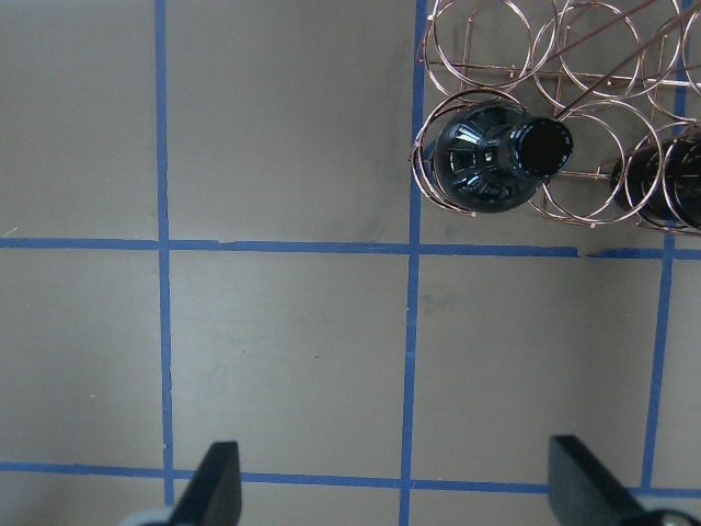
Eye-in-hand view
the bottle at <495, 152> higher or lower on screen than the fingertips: Higher.
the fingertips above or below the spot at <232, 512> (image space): Above.
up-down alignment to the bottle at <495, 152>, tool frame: 10 cm up.
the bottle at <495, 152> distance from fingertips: 18 cm.
